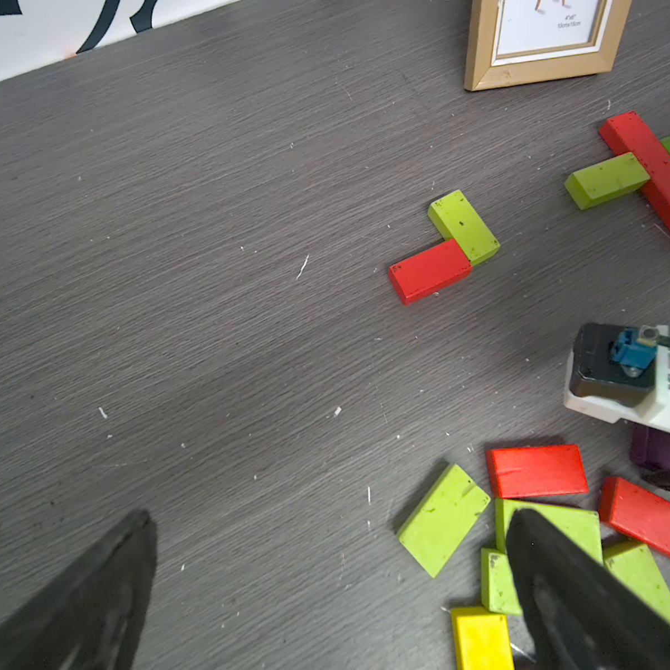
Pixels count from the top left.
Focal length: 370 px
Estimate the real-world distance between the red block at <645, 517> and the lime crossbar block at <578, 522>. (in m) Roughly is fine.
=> 0.04
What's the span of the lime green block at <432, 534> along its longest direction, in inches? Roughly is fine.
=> 2
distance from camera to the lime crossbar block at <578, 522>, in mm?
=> 235
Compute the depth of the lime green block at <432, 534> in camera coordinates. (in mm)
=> 235
